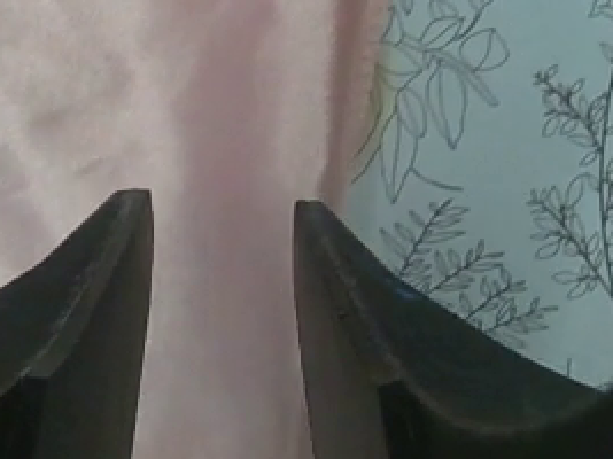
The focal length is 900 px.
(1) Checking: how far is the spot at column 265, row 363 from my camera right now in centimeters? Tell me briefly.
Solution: It's 21.1 cm away.
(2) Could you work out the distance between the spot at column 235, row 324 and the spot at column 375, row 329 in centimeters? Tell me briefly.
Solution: I'd say 11.7 cm.
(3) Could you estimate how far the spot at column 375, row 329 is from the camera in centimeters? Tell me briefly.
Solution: Roughly 9.3 cm.
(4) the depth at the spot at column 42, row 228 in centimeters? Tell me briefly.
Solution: The spot at column 42, row 228 sits about 19.7 cm away.
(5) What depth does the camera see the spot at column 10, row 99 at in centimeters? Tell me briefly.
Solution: Somewhere near 18.6 cm.
